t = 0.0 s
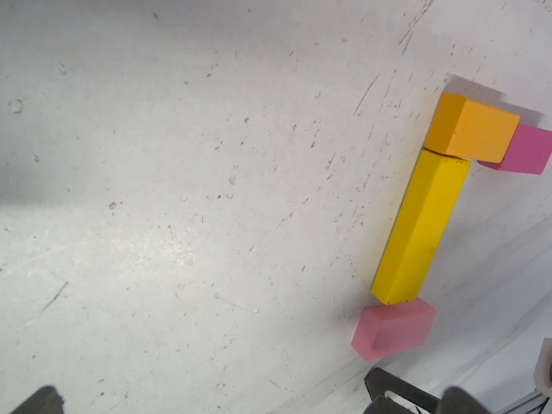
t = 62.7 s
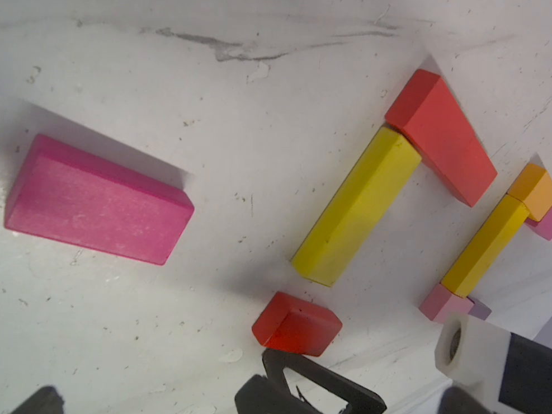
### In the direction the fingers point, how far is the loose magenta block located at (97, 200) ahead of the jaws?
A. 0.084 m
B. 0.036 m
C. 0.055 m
C. 0.055 m

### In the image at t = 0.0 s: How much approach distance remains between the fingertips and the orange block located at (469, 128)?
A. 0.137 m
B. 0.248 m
A. 0.137 m

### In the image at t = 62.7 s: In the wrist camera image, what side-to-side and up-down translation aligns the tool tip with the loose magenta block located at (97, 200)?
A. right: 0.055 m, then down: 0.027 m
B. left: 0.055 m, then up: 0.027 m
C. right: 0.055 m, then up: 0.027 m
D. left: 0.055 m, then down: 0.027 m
B. left: 0.055 m, then up: 0.027 m

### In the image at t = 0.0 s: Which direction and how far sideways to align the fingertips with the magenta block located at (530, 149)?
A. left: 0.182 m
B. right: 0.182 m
B. right: 0.182 m

